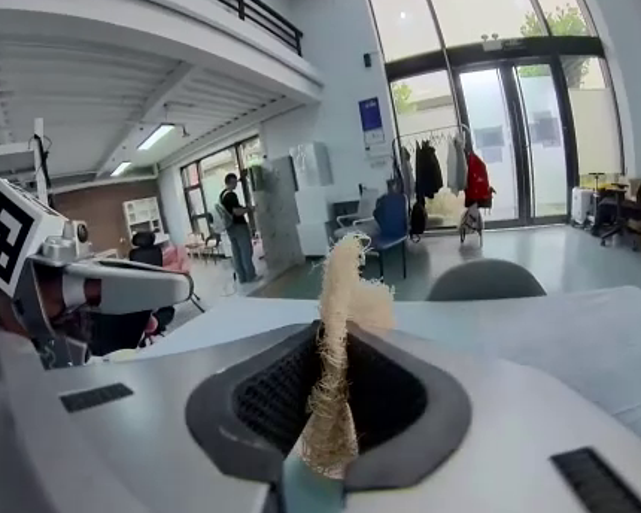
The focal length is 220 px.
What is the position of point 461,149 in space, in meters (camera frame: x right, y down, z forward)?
(1.701, -1.224, 2.186)

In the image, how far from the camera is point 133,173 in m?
4.28

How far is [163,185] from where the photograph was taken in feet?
16.41

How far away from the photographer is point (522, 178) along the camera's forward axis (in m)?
2.34

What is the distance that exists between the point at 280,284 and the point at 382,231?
58.81 inches

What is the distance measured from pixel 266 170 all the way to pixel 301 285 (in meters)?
1.97

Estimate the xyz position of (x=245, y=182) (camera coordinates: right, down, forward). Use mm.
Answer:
(-1523, -1430, 4195)

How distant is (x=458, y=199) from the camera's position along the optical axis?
287.8 cm

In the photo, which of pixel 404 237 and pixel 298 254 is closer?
pixel 404 237

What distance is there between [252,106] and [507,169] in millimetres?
4200

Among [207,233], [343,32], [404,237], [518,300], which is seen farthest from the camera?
[207,233]

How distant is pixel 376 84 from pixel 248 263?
10.740 feet

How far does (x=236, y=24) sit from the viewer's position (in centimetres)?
141.6

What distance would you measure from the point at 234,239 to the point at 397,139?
9.135ft

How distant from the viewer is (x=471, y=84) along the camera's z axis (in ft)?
7.21

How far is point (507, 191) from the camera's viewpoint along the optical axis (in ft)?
8.29

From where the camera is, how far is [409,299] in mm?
1867

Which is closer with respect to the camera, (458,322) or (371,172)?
(458,322)

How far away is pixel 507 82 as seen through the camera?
1.93 m

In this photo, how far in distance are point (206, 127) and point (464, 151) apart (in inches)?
174.89

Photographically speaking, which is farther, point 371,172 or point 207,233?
point 207,233

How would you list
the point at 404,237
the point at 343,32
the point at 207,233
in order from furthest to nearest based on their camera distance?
the point at 207,233 → the point at 343,32 → the point at 404,237

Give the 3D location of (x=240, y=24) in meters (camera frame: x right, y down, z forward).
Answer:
(-0.868, -2.271, 1.461)
